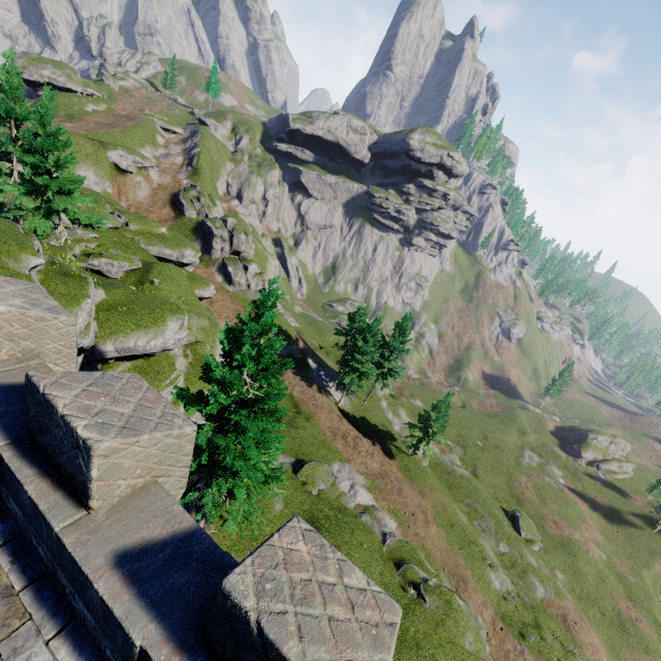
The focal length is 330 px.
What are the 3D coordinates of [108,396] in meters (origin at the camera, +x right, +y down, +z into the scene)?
(-2.56, 0.76, 3.82)

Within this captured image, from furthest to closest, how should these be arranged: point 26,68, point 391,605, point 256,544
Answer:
point 26,68 > point 256,544 > point 391,605

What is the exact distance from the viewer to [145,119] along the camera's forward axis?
205ft

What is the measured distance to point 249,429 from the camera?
13102 mm

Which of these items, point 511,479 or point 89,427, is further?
point 511,479

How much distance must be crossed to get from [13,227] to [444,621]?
32.8m

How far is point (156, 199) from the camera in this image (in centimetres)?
5144

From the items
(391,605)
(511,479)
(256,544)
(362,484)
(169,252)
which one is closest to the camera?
(391,605)

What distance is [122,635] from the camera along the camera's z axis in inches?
110

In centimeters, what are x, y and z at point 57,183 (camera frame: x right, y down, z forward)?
(-1573, -847, 1903)

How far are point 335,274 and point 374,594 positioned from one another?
78.3 m

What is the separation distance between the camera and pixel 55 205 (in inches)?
758

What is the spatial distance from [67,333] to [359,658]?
228 inches

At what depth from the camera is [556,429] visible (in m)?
70.0

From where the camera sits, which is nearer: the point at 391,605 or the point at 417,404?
the point at 391,605

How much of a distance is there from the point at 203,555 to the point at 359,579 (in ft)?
5.28

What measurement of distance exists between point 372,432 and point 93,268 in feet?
112

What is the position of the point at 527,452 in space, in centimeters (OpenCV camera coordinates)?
(3615, 2248, 6072)

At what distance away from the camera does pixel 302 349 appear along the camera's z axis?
46.2m

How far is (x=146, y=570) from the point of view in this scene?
314 cm

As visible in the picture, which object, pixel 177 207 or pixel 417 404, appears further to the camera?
pixel 417 404

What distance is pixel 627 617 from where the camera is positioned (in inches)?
1460

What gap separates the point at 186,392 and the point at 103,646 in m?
10.9
